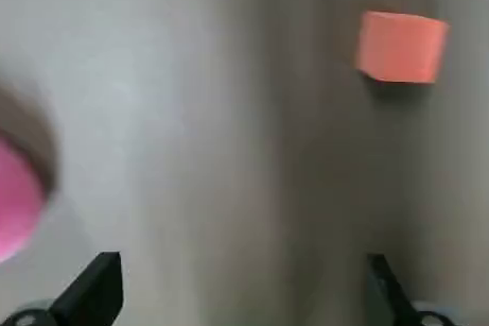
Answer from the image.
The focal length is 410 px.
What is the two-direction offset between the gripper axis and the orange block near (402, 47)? 0.139 meters to the right, 0.096 meters up
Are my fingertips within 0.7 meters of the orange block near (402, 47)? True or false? True
